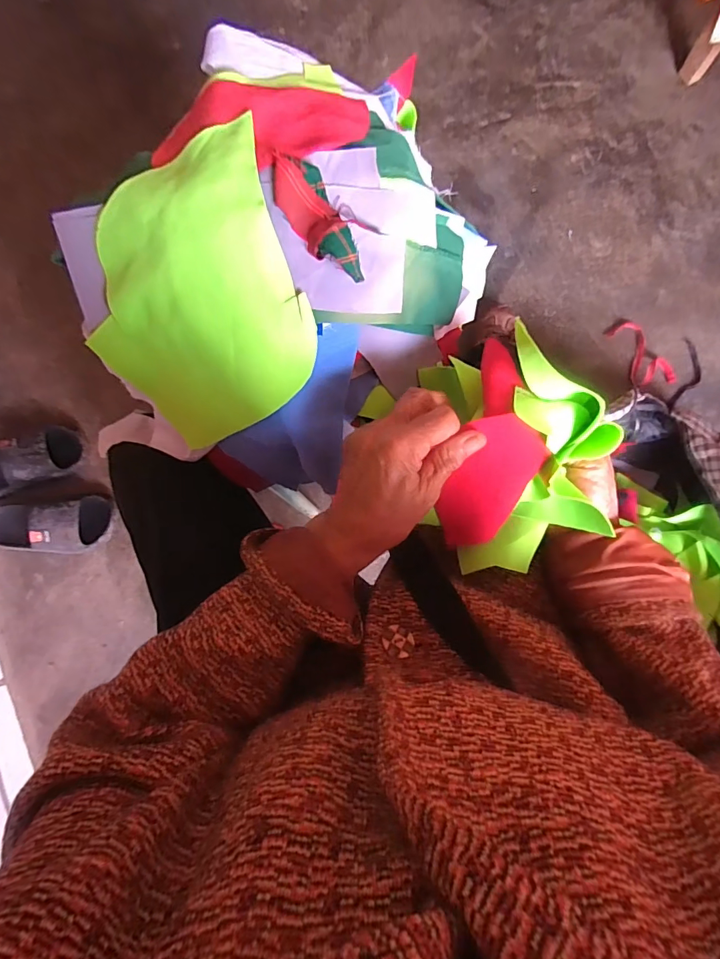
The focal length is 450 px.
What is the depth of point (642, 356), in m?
0.80
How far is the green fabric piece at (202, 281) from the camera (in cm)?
34.0
